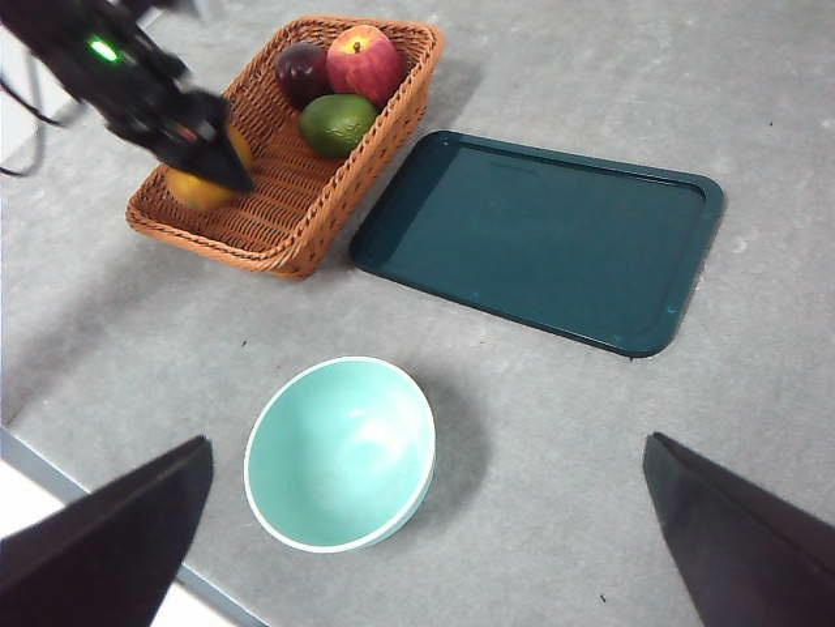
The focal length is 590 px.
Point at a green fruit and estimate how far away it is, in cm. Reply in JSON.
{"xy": [337, 124], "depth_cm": 51.4}
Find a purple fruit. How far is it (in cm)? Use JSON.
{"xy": [302, 72], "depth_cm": 55.4}
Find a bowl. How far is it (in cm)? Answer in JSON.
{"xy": [341, 452], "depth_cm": 40.5}
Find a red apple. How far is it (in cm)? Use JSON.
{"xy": [363, 63], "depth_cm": 52.1}
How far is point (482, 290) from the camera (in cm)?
44.8
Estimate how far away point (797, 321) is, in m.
0.382
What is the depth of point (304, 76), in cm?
55.4
